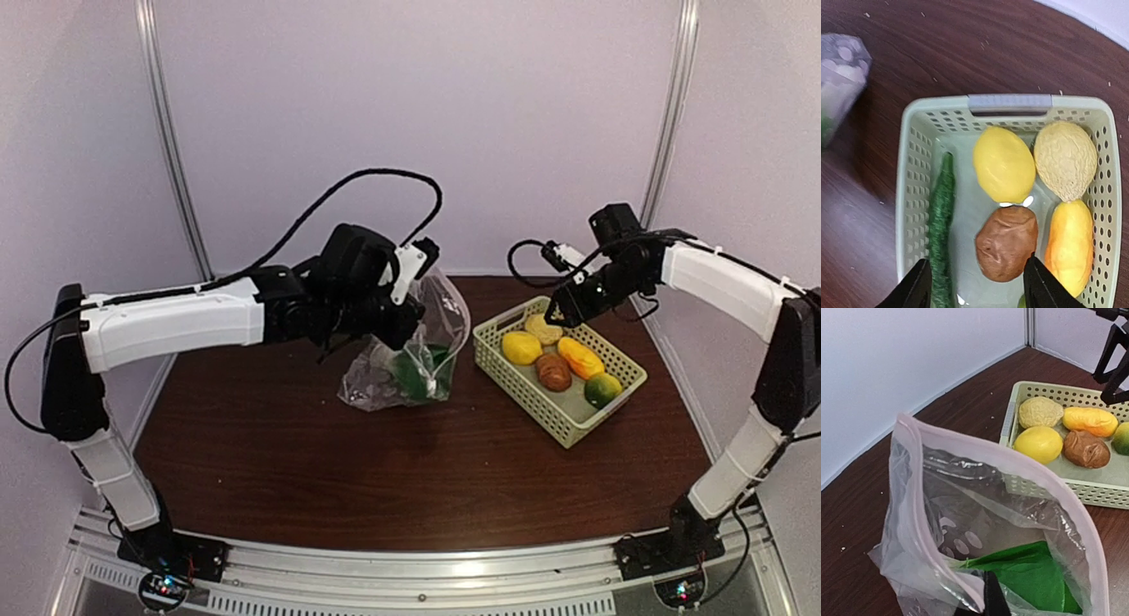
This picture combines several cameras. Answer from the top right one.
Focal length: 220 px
| TCP line-up move for the pale bumpy potato @ (x=1065, y=158) | 8.5 cm to the right, 0.4 cm up. |
| gripper advance to level with the pale bumpy potato @ (x=1065, y=158) | 11.3 cm. |
| the yellow lemon @ (x=1003, y=163) left-right relation to gripper | Right. |
| fingers to the yellow lemon @ (x=1003, y=163) forward along the approach axis | 12.9 cm. |
